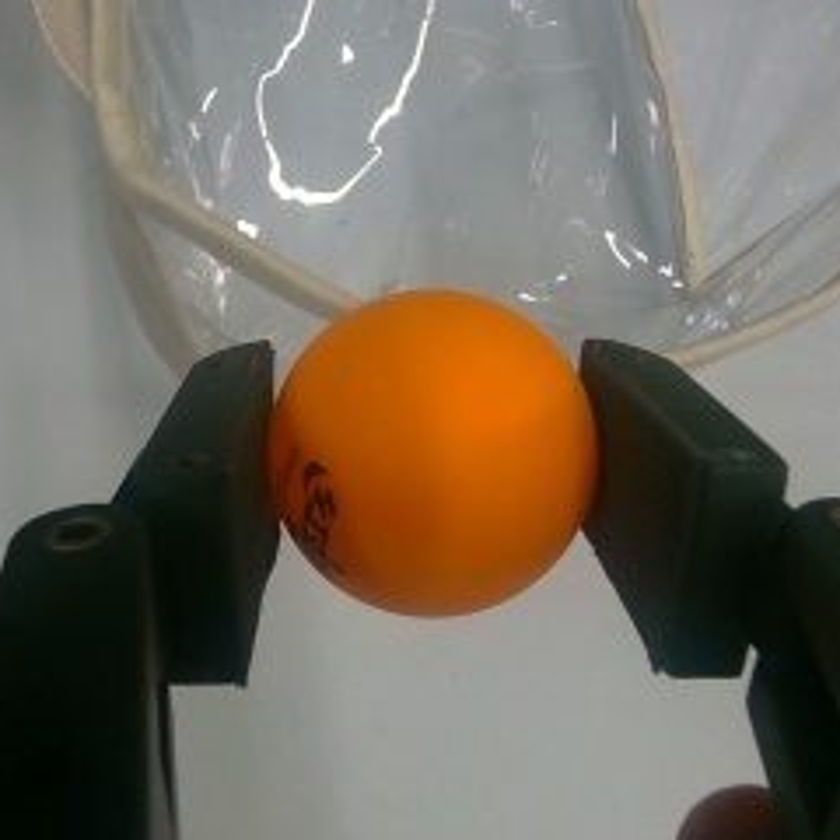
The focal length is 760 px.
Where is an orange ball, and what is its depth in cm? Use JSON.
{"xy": [432, 428], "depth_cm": 8.3}
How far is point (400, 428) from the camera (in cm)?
8.4
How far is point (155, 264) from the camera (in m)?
0.163
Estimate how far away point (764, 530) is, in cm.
7.5
